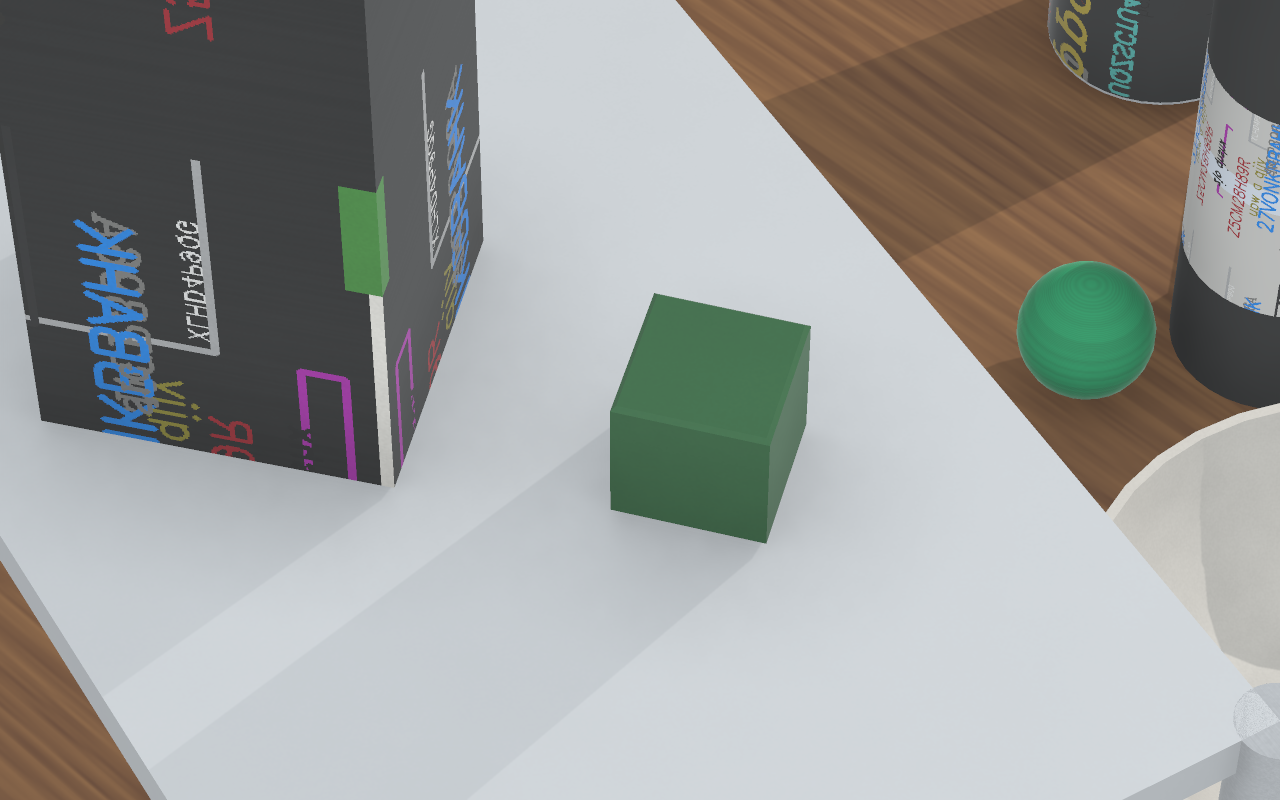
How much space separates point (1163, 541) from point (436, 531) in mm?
366

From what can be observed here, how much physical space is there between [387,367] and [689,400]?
60 millimetres

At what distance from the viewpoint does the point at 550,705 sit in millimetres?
883

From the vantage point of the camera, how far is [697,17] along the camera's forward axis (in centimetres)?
140.1

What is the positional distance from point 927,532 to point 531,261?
0.361 feet

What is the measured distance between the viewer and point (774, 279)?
956 mm

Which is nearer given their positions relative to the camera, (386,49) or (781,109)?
(386,49)

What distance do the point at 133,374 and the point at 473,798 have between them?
0.116m

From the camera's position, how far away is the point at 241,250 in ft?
2.865

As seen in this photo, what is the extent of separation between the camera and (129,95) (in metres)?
0.847

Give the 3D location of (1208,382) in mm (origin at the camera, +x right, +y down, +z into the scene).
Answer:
(164, -5, 1301)

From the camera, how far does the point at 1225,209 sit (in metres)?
1.248

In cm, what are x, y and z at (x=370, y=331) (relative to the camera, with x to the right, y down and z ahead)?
(-5.3, -1.3, 88.2)

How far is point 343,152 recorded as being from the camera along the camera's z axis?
0.845 m

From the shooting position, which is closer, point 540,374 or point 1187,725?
point 1187,725

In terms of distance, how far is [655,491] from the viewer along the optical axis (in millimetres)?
906

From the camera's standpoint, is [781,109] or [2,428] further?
[781,109]

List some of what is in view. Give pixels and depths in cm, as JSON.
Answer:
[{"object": "block", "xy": [709, 417], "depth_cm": 88.9}]
